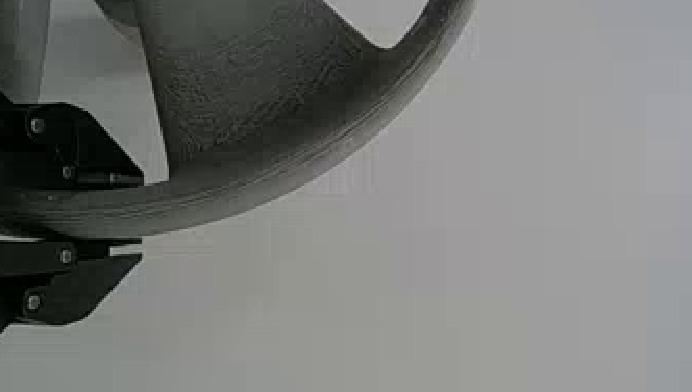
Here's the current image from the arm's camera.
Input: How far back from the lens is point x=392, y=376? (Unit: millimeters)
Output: 299 mm
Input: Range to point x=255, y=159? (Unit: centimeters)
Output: 13.0 cm
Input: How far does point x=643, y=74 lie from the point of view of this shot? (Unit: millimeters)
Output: 363 mm
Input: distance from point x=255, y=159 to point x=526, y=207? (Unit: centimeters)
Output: 25.5 cm
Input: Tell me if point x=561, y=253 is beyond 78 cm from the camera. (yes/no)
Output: No
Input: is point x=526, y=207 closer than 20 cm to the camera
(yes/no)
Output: No
